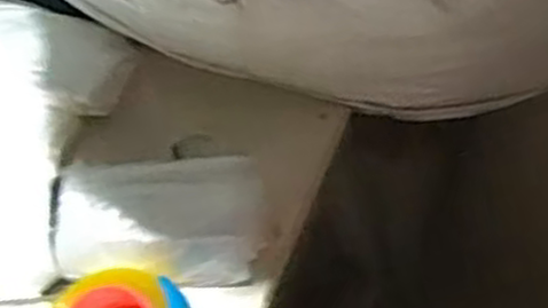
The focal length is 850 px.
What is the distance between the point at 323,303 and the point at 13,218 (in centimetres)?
66.4

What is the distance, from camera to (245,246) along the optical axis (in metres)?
0.779

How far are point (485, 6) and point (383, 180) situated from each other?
3.067 feet

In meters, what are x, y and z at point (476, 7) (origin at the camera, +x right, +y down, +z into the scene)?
(0.133, -0.097, 0.554)

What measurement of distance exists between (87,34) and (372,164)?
0.671 metres

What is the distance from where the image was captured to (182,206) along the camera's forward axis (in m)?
0.788

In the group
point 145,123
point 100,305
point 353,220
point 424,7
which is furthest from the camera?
point 353,220

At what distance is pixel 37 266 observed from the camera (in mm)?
832

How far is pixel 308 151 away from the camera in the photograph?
0.839 meters

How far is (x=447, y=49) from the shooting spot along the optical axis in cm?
64.3

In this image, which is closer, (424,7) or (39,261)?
(424,7)

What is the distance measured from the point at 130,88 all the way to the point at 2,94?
0.123m

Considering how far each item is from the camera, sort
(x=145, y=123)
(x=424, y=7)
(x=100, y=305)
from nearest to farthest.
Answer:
(x=424, y=7) → (x=100, y=305) → (x=145, y=123)

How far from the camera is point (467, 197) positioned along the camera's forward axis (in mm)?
1478

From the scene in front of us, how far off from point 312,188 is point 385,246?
0.656 m

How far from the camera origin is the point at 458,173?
1.485 meters

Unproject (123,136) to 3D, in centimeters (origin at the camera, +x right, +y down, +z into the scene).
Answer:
(-14.8, -1.6, 90.2)

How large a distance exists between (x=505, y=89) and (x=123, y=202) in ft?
1.208

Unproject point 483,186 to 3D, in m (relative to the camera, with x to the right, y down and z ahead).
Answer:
(0.372, 0.056, 1.488)

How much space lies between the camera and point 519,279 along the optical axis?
1442 mm

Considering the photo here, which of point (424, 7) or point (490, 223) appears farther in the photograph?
point (490, 223)

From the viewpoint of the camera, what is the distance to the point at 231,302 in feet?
2.586

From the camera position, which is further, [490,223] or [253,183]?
[490,223]
